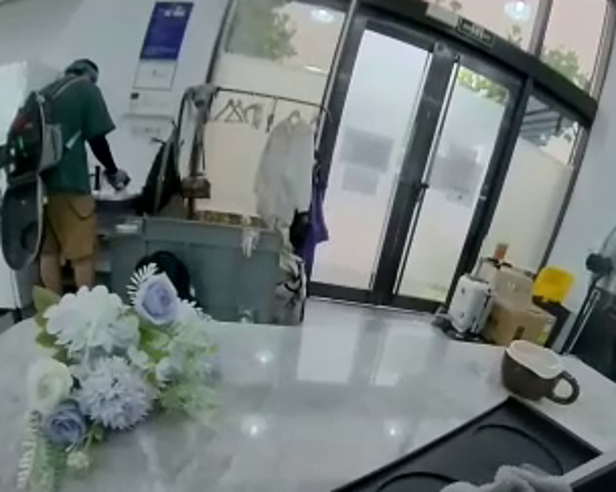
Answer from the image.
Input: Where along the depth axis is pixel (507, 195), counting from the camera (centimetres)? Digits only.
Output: 261.7
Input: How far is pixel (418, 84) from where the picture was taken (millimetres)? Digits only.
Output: 2502
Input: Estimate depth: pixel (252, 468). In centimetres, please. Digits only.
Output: 21.4
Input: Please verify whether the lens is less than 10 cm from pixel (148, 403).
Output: No
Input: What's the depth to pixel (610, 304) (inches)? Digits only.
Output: 78.1
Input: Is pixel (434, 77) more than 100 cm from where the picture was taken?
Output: Yes
